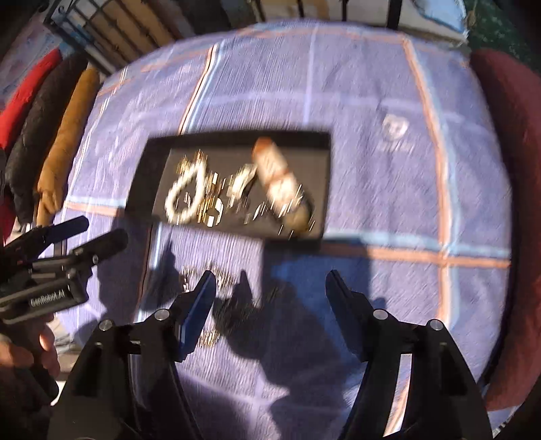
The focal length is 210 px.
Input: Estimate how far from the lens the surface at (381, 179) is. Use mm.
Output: 173 millimetres
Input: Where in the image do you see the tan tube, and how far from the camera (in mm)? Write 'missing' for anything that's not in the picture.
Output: (277, 176), 136 millimetres
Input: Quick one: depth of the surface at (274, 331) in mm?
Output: 165 millimetres
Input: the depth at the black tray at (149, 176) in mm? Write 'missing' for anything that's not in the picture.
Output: 211 millimetres
